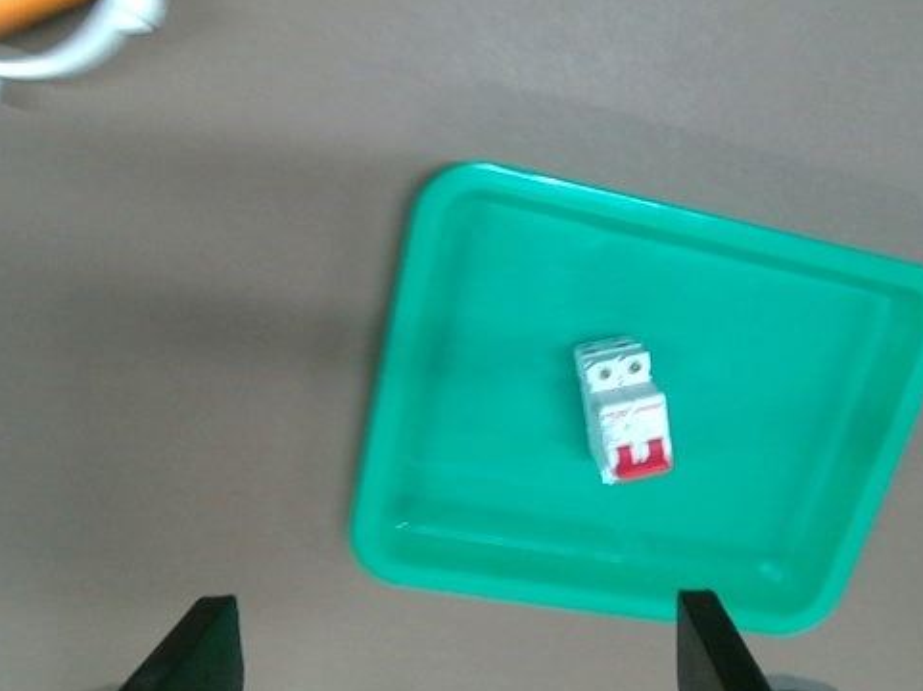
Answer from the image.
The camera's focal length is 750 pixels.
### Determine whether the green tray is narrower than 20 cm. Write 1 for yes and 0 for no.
0

